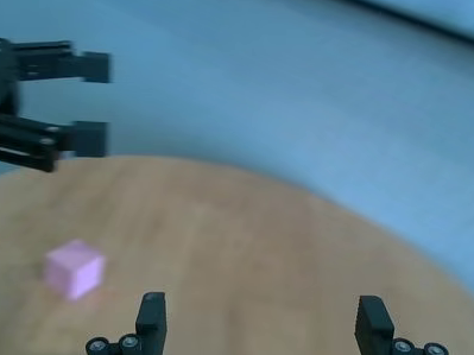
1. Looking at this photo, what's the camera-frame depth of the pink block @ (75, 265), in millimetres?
approximately 357 mm
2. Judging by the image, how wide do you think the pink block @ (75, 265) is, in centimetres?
approximately 4.6 cm
